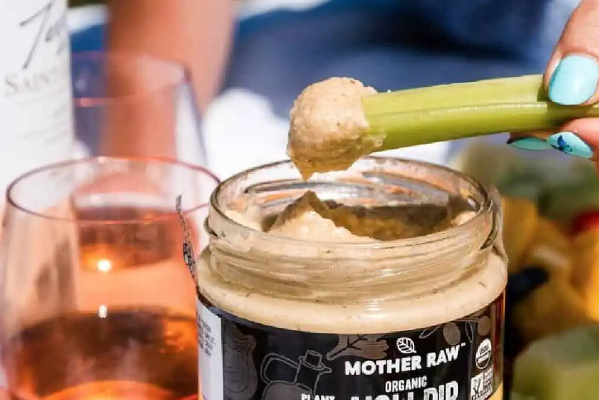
<question>How far away from the viewer does the glass jar of dip at <352, 312> sit? Tell me briefly.</question>
<answer>The glass jar of dip at <352, 312> sits about 56.6 cm away.</answer>
<question>Say the depth of the celery stick at <414, 117>. Tell me briefly.</question>
<answer>Close to 58.2 cm.</answer>
<question>distance from the stemless wine glass at <134, 107> to the glass jar of dip at <352, 312>? Tell me briefly.</question>
<answer>That's roughly 21.7 cm.</answer>
<question>How far does the cucumber chunk at <580, 378> lie from the point of view of this shot? Tell me briefly.</question>
<answer>The cucumber chunk at <580, 378> sits about 66.9 cm away.</answer>
